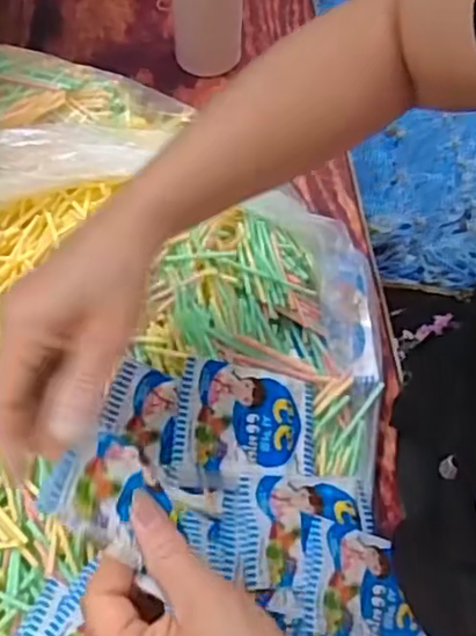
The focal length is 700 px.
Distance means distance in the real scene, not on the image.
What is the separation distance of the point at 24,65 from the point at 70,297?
310mm

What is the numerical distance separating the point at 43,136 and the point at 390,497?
36.6 cm

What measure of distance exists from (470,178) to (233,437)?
1.670ft

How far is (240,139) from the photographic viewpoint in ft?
1.166

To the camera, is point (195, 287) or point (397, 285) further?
point (397, 285)

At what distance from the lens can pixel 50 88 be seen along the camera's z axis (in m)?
0.538

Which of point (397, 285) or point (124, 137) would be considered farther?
point (397, 285)

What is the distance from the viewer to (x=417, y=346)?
0.614 meters

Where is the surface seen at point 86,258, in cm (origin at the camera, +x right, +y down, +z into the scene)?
(-7.6, -3.0, 34.5)

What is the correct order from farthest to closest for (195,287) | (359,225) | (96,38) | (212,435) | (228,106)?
(96,38) → (359,225) → (195,287) → (212,435) → (228,106)

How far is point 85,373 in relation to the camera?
332 mm

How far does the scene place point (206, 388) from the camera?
0.465 metres

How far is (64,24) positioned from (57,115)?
0.245 meters

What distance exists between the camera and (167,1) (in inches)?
28.27

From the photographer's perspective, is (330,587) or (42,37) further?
(42,37)

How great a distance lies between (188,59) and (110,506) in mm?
478

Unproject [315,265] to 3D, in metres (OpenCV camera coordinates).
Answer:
(0.062, -0.044, 0.563)

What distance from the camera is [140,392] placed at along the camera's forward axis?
1.510 feet

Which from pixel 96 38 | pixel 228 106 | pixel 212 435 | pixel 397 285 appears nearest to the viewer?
pixel 228 106

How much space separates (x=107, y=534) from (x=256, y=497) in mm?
148

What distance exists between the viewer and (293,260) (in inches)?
21.44

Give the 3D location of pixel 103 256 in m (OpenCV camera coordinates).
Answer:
(-0.068, -0.032, 0.346)

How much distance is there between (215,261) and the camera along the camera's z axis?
1.691ft
